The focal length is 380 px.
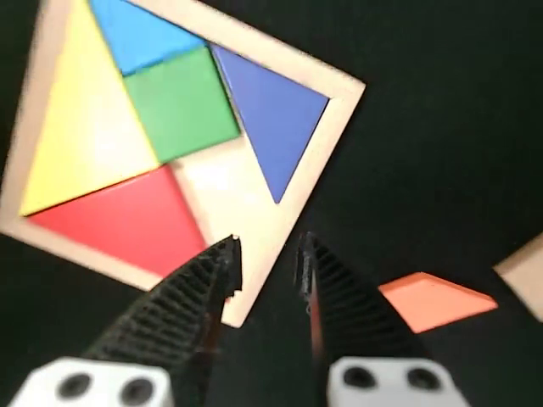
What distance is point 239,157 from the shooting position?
6.50 inches

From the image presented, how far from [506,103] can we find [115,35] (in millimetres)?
159

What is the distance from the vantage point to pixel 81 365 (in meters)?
0.077

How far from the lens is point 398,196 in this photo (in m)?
0.171

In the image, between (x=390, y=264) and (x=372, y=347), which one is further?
(x=390, y=264)

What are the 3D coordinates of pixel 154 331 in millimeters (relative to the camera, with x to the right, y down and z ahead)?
(-26, 31, 89)

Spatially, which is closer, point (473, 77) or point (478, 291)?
point (473, 77)

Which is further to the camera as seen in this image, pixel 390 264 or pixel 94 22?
pixel 390 264

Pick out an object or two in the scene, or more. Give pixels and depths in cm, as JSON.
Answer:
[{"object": "dark blue triangle", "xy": [271, 111], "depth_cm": 15.6}, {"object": "green square", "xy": [182, 105], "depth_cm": 15.7}, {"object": "large red triangle", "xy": [128, 220], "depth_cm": 17.2}, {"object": "large yellow triangle", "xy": [81, 127], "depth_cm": 16.1}, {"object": "orange parallelogram", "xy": [437, 300], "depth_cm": 17.3}, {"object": "light blue triangle", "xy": [140, 35], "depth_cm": 15.0}]

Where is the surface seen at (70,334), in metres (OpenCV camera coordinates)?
(-0.099, 0.069, 0.195)

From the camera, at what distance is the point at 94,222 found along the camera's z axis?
173 millimetres

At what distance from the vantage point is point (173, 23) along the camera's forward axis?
149 mm

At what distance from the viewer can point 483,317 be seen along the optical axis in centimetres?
18.8

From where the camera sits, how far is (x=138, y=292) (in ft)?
0.616

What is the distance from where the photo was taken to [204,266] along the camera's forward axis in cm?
11.4

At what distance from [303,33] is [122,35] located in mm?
70

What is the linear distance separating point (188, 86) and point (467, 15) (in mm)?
112
